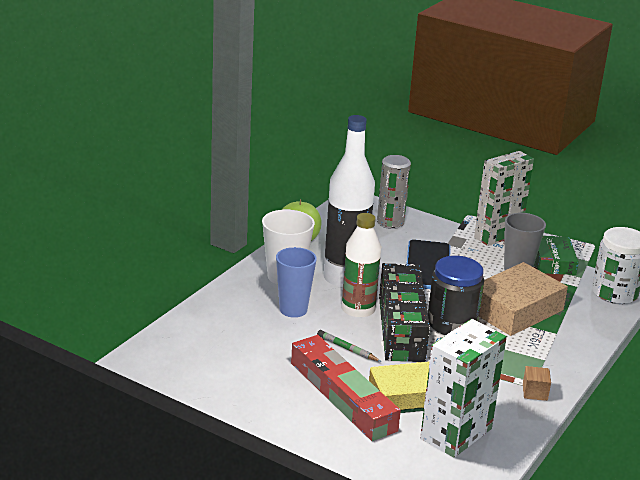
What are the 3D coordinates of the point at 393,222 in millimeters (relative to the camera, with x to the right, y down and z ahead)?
(138, -33, 2257)

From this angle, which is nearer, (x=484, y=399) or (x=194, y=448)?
(x=194, y=448)

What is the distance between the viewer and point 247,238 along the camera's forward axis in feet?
11.691

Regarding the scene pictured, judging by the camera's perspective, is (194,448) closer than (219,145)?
Yes

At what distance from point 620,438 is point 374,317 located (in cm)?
109.3

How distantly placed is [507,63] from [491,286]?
7.494 ft

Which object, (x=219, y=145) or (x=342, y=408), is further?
(x=219, y=145)

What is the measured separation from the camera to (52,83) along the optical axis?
450.3 cm

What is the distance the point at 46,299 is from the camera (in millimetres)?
3213

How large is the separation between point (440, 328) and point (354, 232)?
0.690 feet

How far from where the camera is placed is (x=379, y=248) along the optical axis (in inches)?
76.84

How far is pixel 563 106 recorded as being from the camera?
4110 mm

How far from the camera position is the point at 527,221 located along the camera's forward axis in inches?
84.56

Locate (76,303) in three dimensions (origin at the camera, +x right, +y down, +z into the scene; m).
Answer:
(-0.650, 0.170, 3.205)

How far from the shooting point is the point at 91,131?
13.626 ft

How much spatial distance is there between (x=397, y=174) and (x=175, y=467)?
44.44 inches

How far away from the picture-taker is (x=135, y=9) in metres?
5.282
